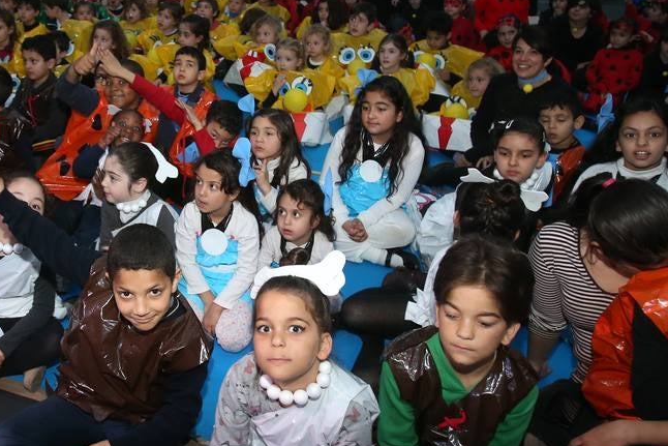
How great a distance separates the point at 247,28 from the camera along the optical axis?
228 inches

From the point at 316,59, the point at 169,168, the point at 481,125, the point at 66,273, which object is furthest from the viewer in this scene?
the point at 316,59

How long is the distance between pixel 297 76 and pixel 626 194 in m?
3.12

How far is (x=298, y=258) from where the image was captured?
263 centimetres

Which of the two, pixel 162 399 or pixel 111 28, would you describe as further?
pixel 111 28

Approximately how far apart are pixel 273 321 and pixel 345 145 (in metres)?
1.91

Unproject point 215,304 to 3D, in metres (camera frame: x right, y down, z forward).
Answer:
(-0.52, 0.35, 2.68)

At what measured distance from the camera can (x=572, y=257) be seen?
2.42 meters

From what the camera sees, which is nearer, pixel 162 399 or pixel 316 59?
pixel 162 399

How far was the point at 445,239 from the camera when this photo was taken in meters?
3.06

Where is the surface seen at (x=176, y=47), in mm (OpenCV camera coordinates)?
(-1349, -1506, 5120)

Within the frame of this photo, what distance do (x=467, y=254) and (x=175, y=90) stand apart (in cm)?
306

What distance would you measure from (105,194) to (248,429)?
124 centimetres

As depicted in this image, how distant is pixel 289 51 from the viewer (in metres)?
4.65

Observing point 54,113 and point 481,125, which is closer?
point 54,113

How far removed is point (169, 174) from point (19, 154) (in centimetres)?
138

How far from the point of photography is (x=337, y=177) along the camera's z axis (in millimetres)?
3333

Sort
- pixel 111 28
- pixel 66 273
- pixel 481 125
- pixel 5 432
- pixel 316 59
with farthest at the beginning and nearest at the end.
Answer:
pixel 316 59 → pixel 481 125 → pixel 111 28 → pixel 66 273 → pixel 5 432

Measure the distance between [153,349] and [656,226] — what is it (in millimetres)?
1498

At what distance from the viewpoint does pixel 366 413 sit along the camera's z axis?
1703 millimetres

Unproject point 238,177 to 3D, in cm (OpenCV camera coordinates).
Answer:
(-40, -19, 255)

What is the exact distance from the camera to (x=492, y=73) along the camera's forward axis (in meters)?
4.69

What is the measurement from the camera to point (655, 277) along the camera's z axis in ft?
6.55
